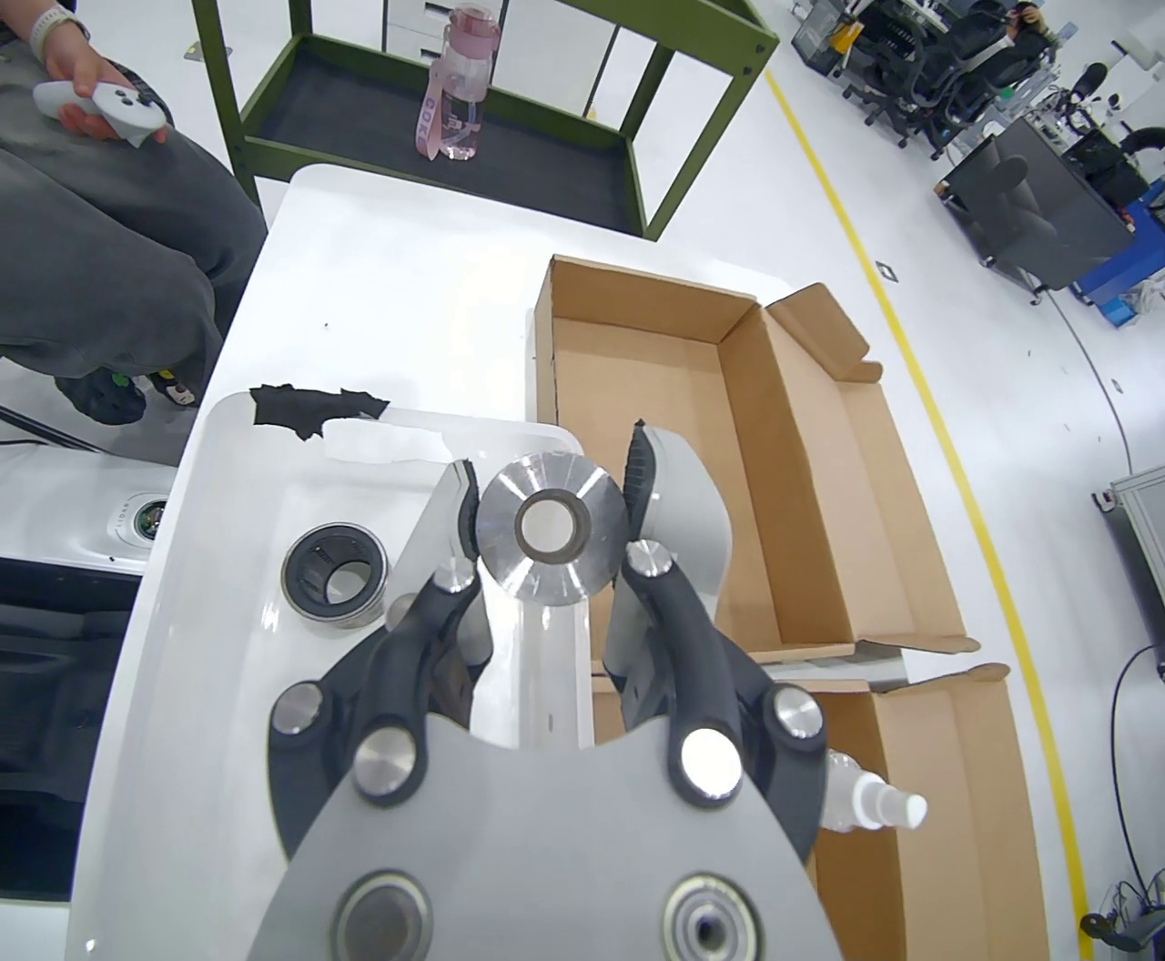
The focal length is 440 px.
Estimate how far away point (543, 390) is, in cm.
35.5
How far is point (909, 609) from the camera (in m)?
0.435
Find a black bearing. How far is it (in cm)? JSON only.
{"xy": [335, 576], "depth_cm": 26.2}
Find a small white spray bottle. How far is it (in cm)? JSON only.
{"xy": [871, 803], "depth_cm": 19.9}
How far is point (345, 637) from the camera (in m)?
0.273
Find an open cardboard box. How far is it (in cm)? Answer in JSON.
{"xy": [755, 498], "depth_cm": 39.8}
